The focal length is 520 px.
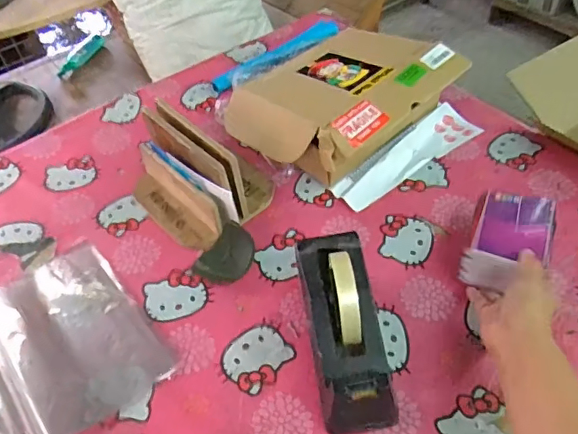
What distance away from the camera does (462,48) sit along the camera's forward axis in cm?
223.9

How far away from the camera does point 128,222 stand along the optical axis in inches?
30.50

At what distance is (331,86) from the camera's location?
30.57 inches

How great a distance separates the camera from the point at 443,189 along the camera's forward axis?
76.2 centimetres

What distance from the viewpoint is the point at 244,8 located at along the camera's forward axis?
1533 mm

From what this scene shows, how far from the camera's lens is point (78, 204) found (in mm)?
808

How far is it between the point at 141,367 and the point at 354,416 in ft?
0.88

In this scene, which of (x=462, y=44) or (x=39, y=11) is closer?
(x=39, y=11)

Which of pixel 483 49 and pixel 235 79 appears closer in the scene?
pixel 235 79

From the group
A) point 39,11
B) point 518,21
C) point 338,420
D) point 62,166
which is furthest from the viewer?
point 518,21

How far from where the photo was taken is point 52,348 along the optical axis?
0.65m

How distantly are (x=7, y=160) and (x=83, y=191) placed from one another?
0.528ft

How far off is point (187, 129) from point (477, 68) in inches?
74.20

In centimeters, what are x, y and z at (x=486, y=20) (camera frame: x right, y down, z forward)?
(84.5, -84.0, 219.6)

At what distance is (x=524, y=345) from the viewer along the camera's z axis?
1.533ft

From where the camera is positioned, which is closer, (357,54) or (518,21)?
(357,54)

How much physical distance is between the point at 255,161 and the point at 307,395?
0.38 m

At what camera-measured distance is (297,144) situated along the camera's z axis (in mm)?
728

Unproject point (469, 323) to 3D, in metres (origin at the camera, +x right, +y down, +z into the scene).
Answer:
(0.217, 0.127, 0.617)

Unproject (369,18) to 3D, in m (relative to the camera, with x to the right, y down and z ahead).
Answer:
(0.254, -0.623, 1.626)

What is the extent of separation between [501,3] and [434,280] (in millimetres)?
1906

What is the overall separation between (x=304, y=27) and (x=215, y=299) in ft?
2.08

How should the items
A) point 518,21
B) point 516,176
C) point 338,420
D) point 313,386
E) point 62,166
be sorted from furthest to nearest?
point 518,21 > point 62,166 > point 516,176 > point 313,386 > point 338,420
